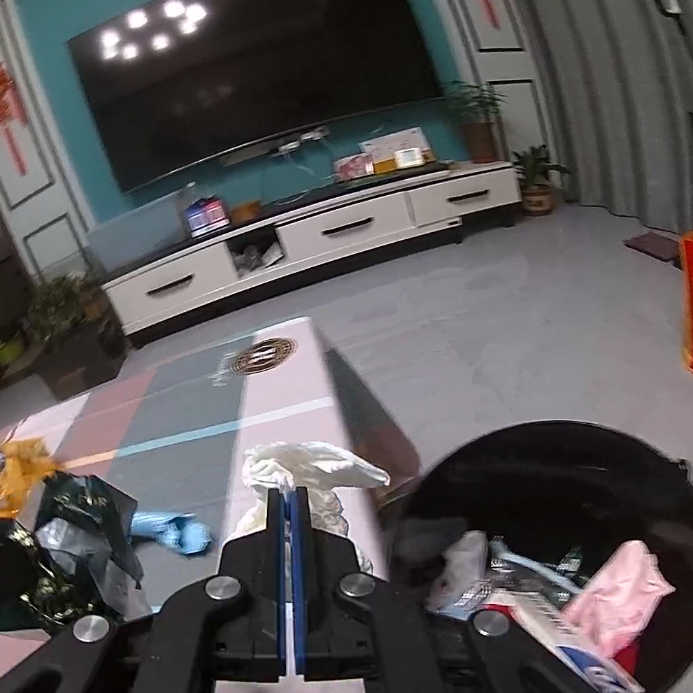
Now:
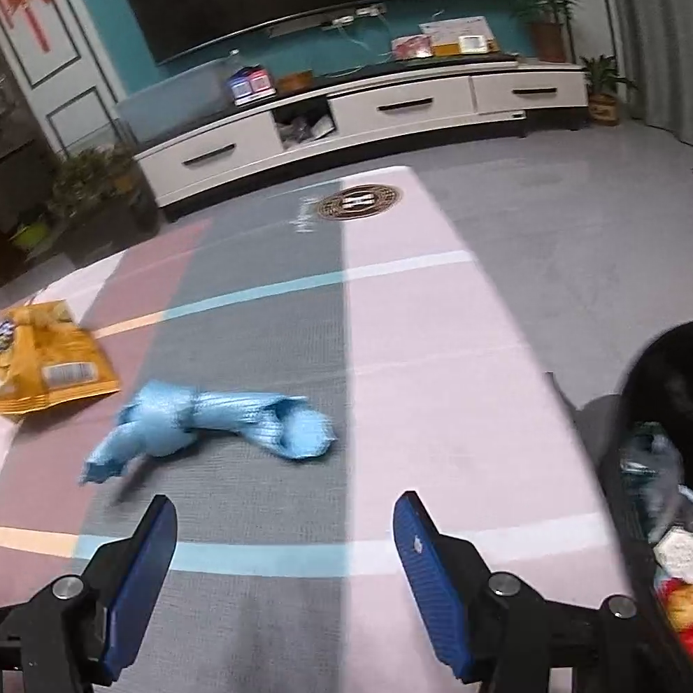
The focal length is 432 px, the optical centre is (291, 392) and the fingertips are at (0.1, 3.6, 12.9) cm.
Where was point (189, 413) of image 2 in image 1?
[128, 525]
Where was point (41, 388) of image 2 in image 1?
[26, 504]
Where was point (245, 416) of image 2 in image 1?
[157, 527]
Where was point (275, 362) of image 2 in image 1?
[186, 490]
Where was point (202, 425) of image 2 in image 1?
[134, 533]
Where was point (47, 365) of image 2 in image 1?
[31, 488]
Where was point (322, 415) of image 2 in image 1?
[204, 525]
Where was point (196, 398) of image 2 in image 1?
[132, 515]
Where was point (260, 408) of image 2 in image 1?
[165, 522]
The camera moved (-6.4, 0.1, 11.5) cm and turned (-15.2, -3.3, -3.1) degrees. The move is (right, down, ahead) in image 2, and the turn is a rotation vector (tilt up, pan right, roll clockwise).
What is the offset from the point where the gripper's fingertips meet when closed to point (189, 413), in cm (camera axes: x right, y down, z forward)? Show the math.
In image 1: (128, 525)
Lens distortion: too large to triangulate
Depth by eye ≈ 22.0 cm
Right of the camera = (x - centre x) · depth / focal length = (189 - 291) · 22.0 / 432 = -5.2 cm
Down from the camera = (y - centre y) · depth / focal length = (413 - 392) · 22.0 / 432 = 1.1 cm
Offset = (right, down, depth) - fingertips = (-5.2, 1.1, 22.0) - (0.1, 3.6, 12.9) = (-5.3, -2.5, 9.1) cm
If I closed now, would that point be between the fingertips? no
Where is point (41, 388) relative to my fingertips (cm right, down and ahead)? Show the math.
In image 1: (26, 504)
Lens distortion: too large to triangulate
Depth by eye ≈ 27.6 cm
Right of the camera ≈ -18.1 cm
Down from the camera ≈ -0.3 cm
Offset = (right, down, depth) - fingertips = (-18.1, -0.3, 27.6) - (0.1, 3.6, 12.9) = (-18.2, -3.9, 14.7) cm
If I closed now, would that point be between the fingertips? no
